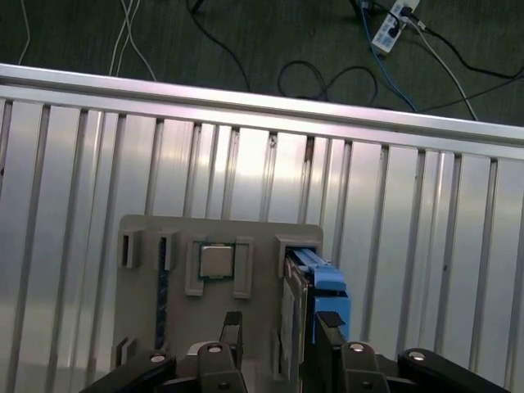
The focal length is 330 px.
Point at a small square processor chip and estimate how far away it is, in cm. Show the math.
Location: (217, 260)
Endpoints: (215, 278), (217, 244)
Apparent size = sqrt((217 - 215)**2 + (278 - 244)**2) = 34 px
Actual size ~ 3.4 cm
Depth = focal length * actual size / apparent size = 330 * 3.4 / 34 = 33.0 cm
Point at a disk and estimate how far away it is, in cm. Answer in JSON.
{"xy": [296, 304], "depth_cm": 20.8}
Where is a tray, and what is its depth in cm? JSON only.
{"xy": [246, 233], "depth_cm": 33.0}
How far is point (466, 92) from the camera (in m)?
1.214
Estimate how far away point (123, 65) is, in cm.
119.6
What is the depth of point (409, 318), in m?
0.341
